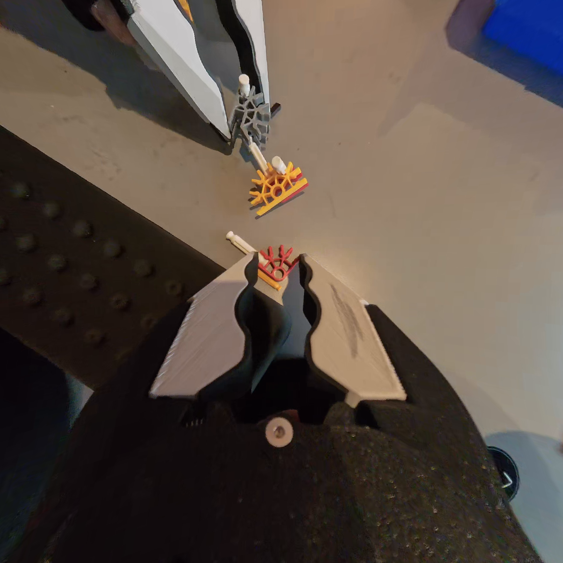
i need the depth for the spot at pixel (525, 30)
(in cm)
From where the picture was taken, the spot at pixel (525, 30) is about 16.2 cm away.
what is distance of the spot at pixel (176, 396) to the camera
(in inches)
The range from the camera to the spot at pixel (176, 396) is 2.4 in.
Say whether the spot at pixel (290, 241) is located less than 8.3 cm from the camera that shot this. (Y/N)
N
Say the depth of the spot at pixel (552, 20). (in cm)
From where the picture was taken, the spot at pixel (552, 20) is about 14.7 cm away.
